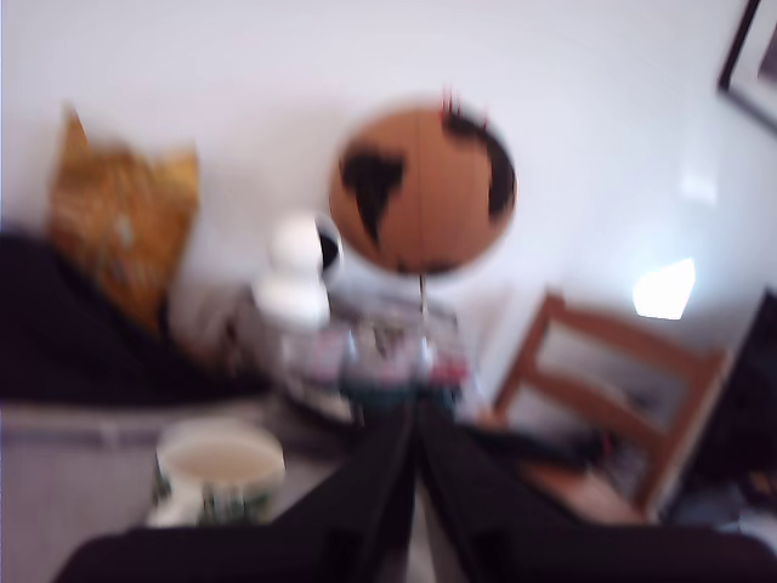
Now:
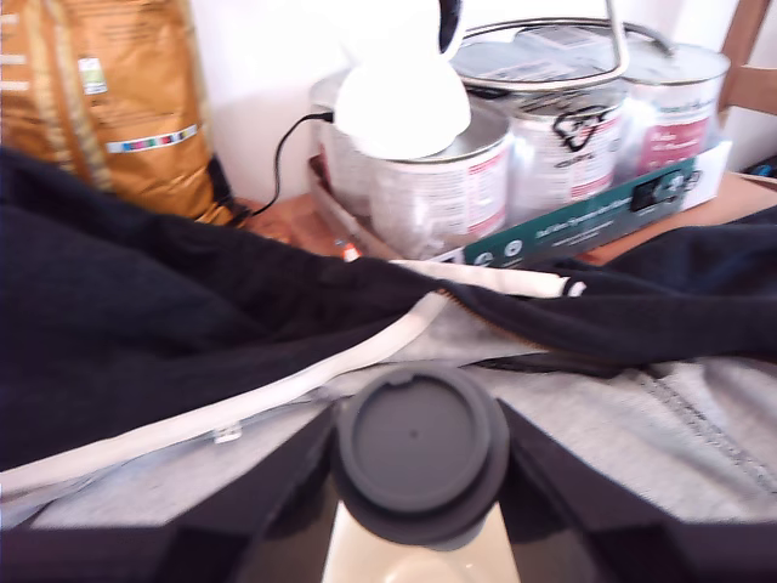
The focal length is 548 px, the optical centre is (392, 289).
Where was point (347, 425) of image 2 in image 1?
moved
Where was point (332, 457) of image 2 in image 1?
on the gripper
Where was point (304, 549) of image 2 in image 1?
on the gripper
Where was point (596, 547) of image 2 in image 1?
on the gripper
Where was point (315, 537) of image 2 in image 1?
on the gripper
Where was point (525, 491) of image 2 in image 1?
on the gripper
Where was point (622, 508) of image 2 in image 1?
on the gripper
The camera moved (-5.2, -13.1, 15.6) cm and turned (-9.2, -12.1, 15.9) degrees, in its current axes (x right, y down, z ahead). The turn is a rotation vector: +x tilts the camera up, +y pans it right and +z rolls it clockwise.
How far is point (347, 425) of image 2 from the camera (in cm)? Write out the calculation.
In image 1: it moved, so can't triangulate
Depth by eye ≈ 10.4 cm
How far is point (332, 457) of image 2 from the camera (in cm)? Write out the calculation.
In image 1: it moves with the camera, so can't triangulate
Depth by eye ≈ 11.1 cm
